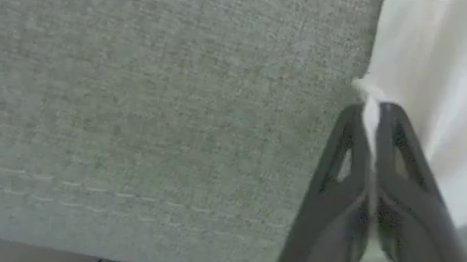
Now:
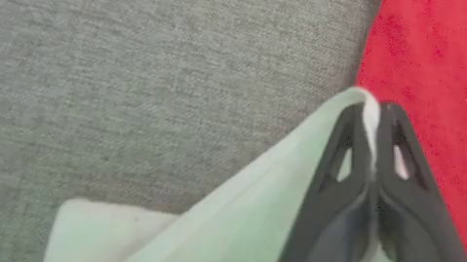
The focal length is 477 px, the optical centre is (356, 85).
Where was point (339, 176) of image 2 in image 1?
on the gripper
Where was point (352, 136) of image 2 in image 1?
on the gripper
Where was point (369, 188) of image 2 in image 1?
on the gripper
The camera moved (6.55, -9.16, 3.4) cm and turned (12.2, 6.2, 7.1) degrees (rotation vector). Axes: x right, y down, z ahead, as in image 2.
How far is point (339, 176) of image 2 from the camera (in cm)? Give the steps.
In image 1: it moves with the camera, so can't triangulate
Estimated depth ≈ 8.6 cm
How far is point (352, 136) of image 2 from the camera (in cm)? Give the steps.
In image 1: it moves with the camera, so can't triangulate
Estimated depth ≈ 9.2 cm
